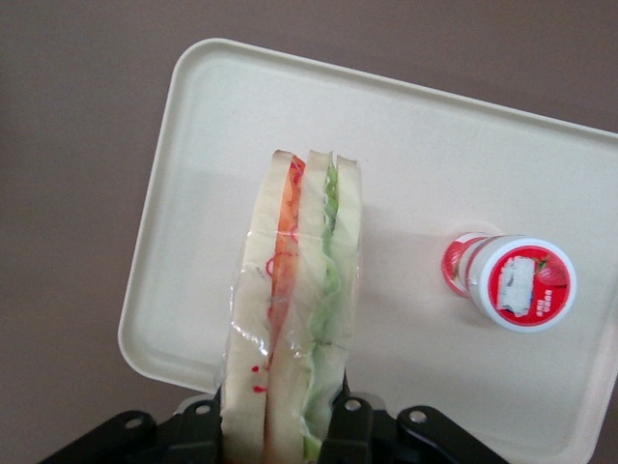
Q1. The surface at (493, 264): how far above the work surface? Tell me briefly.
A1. Its height is 8.4 cm.

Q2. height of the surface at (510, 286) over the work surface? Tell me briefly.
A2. It's 8.5 cm up.

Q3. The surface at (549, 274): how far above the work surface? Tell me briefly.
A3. Its height is 8.5 cm.

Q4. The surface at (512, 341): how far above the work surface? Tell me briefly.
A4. Its height is 0.0 cm.

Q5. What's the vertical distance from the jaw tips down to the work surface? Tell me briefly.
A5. I'd estimate 13.3 cm.

